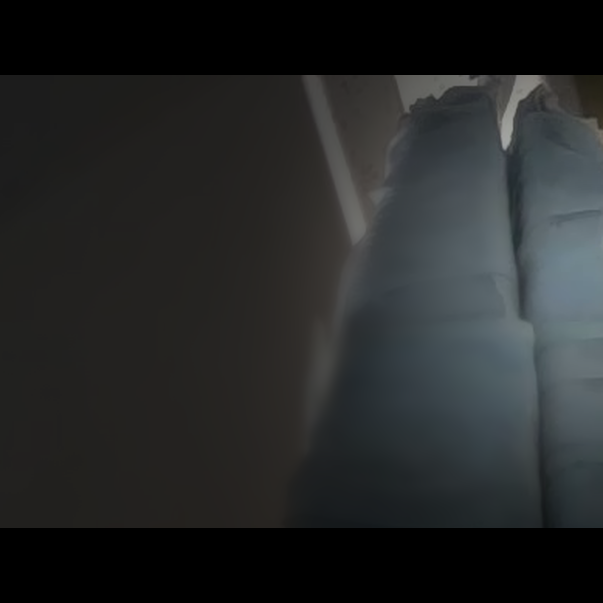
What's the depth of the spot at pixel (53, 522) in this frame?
58.3 centimetres from the camera.
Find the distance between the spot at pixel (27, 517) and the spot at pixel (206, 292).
Straight line: 15.5 centimetres.
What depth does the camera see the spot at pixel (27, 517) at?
57.8 centimetres, roughly.
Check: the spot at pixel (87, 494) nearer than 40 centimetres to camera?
no
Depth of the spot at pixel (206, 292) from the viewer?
It's 58.4 centimetres away.
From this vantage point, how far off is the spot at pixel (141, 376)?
The depth is 58.3 centimetres.
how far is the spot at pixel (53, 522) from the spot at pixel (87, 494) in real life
It comes to 2.3 centimetres.
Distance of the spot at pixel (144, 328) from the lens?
It's roughly 57.9 centimetres from the lens.
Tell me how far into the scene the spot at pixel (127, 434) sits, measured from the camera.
Roughly 58.6 centimetres from the viewpoint.
